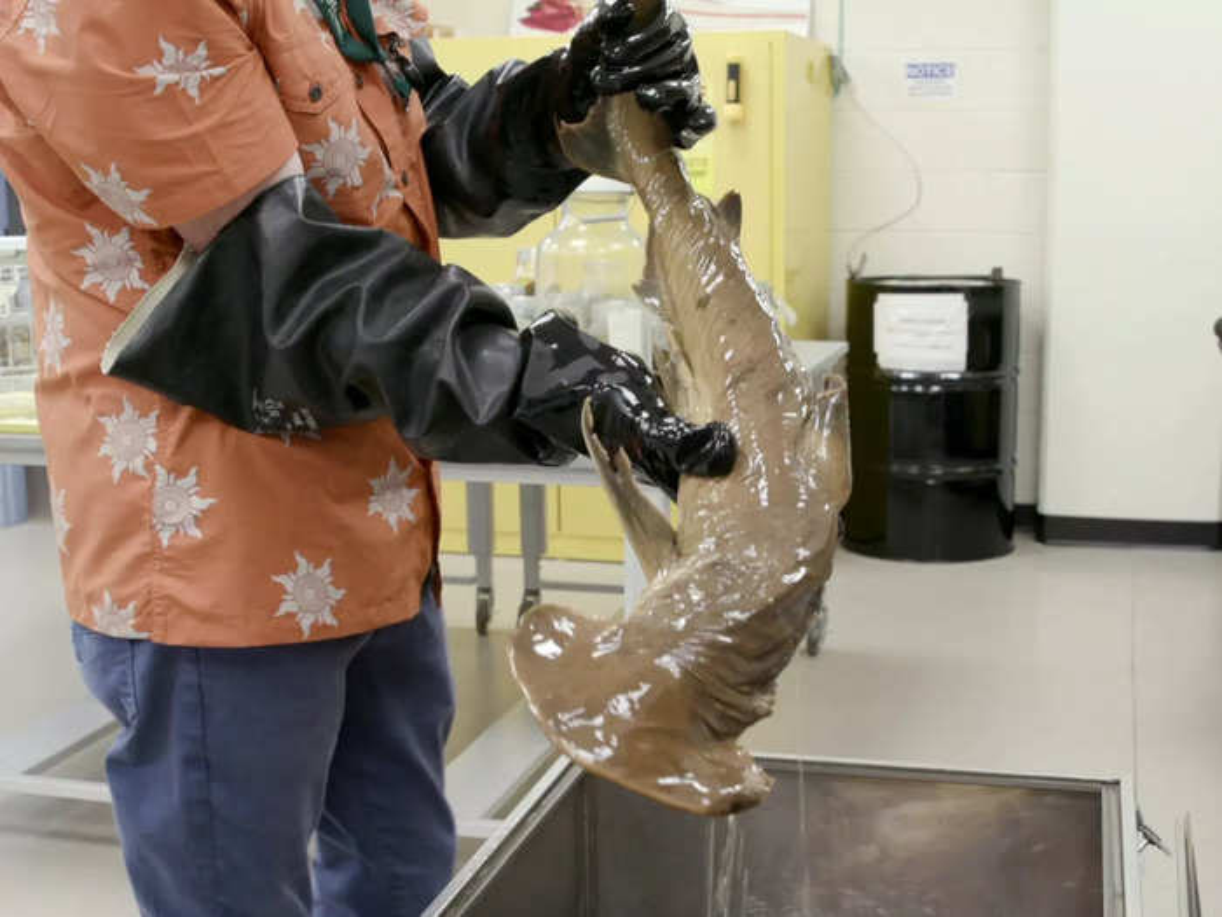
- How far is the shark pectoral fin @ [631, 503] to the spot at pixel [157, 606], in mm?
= 667
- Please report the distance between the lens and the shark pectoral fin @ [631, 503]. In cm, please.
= 221.3
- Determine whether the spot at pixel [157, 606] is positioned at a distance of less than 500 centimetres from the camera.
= yes
